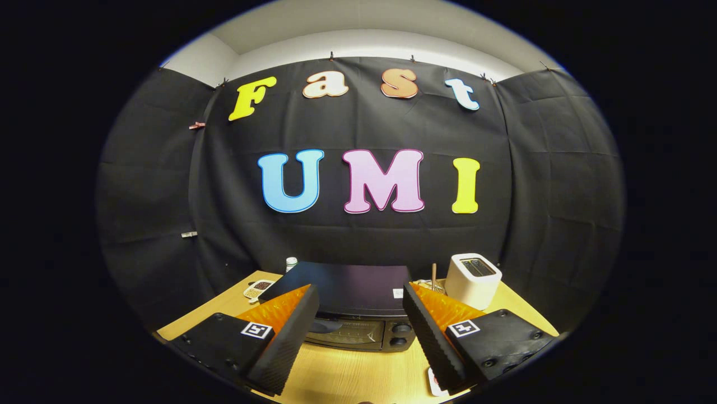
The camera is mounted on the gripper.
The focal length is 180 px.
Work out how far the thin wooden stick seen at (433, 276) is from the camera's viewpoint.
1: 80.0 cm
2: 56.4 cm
2
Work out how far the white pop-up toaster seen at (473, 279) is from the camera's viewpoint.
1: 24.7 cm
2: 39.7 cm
2
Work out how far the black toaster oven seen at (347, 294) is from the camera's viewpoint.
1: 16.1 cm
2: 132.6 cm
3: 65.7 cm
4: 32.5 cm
4
